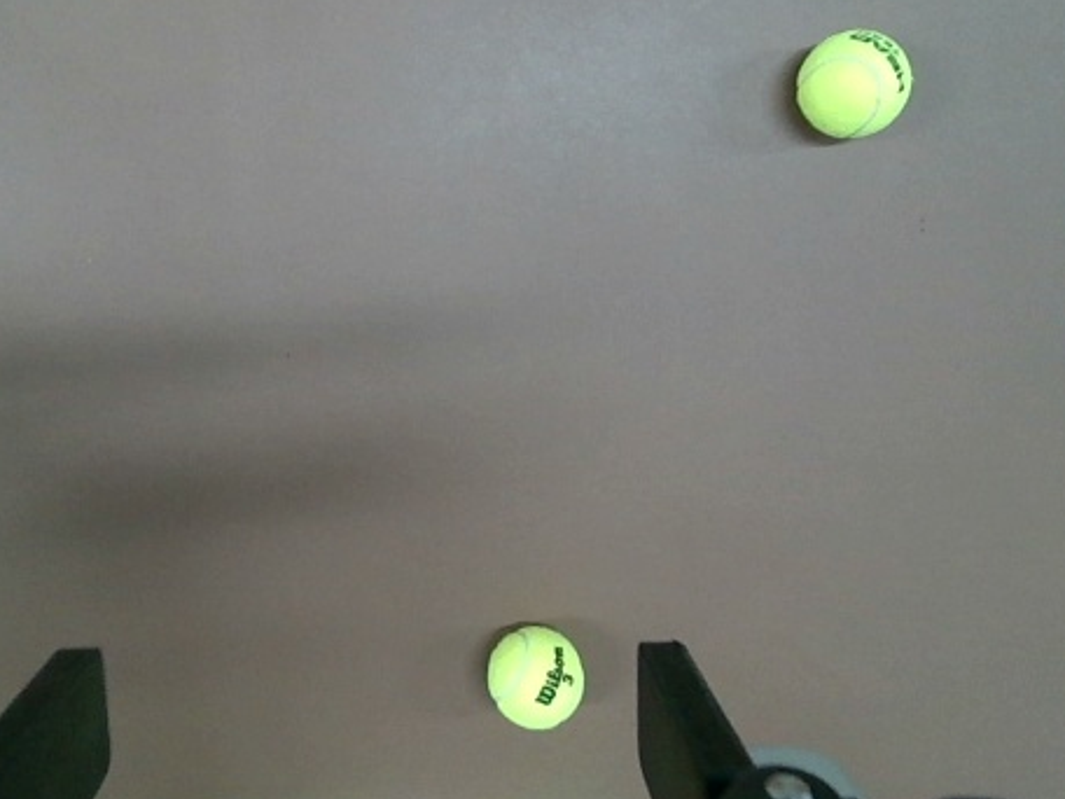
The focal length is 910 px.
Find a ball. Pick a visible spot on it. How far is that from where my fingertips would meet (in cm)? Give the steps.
Where the fingertips would meet: pixel (373, 657), depth ≈ 16.4 cm
Ball: pixel (855, 78), depth ≈ 54.8 cm
Forward = object depth - fingertip depth = 54.8 - 16.4 = 38.4 cm
Right of the fingertips ≈ 26.9 cm
Down from the fingertips ≈ -21.2 cm
Distance = √(forward² + right² + down²) = √(38.4² + 26.9² + (-21.2)²) = 51.5 cm
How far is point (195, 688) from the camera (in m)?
0.685
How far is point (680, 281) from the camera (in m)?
0.626
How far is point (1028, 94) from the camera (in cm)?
59.9
